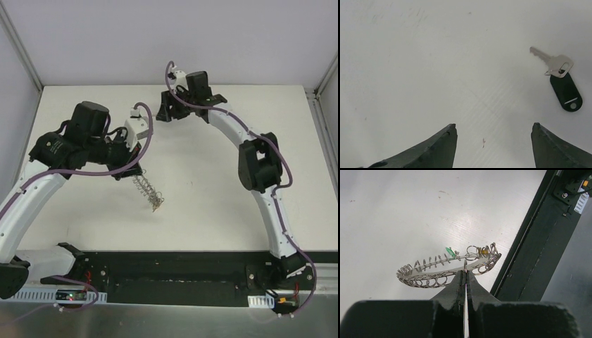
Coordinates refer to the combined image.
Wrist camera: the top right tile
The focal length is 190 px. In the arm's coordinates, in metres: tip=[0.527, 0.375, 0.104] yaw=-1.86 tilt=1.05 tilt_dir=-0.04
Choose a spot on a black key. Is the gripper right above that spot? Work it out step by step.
Black key: pixel (562, 80)
Where the gripper would land: (522, 127)
Gap right in the picture: about 0.046 m
Gap up in the picture: about 0.049 m
Picture right, in the arm's axes = (cos(yaw), sin(yaw)) = (cos(-1.86), sin(-1.86)) = (-0.285, -0.958)
Picture up, in the arm's axes = (-sin(yaw), cos(yaw)) = (0.958, -0.285)
Move = gap right * picture right + gap up * picture up = 0.046 * (-0.285, -0.958) + 0.049 * (0.958, -0.285) = (0.034, -0.058) m
New position = tip + move = (0.527, 0.375) + (0.034, -0.058) = (0.561, 0.317) m
Distance to move = sqrt(0.034^2 + (-0.058)^2) = 0.067 m
Lined up (within 0.02 m)? 0.067 >= 0.02, so no
